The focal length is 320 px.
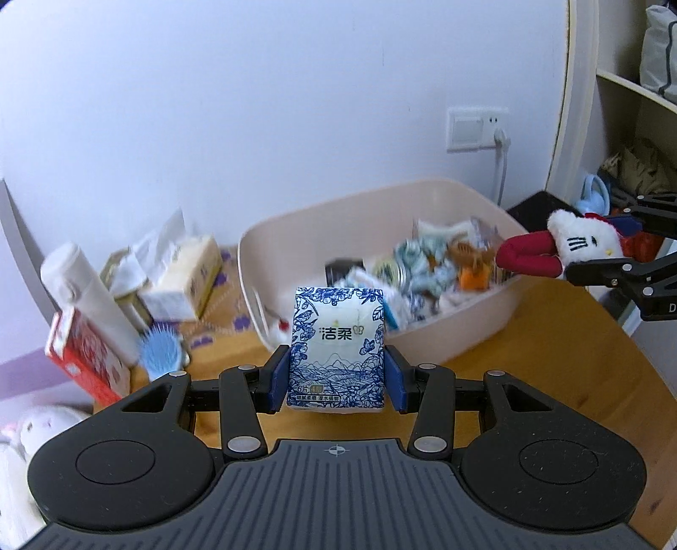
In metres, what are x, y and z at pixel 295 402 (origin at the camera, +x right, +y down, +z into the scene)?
(-0.021, 0.053, 0.128)

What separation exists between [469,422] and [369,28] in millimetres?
548

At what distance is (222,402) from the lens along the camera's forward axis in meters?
0.079

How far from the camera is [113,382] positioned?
289mm

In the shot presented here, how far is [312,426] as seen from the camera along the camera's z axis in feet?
0.969

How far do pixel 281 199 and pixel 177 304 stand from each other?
0.799 ft

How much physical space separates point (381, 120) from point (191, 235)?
0.373 meters

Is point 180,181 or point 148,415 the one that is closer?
point 148,415

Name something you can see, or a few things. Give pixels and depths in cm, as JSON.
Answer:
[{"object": "bin", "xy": [457, 339], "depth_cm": 28.9}, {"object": "tissue pack", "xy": [337, 347], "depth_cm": 13.5}]

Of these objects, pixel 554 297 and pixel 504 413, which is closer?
pixel 504 413

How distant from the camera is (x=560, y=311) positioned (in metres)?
0.376

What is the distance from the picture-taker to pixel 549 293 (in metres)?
0.403

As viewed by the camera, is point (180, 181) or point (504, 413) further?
point (180, 181)

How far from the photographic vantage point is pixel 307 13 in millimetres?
334

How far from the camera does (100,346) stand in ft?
0.948

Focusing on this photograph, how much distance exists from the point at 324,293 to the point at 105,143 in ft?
1.457

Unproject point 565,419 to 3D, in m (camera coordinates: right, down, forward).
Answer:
(0.056, 0.035, 0.060)

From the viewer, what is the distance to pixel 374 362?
13.3cm
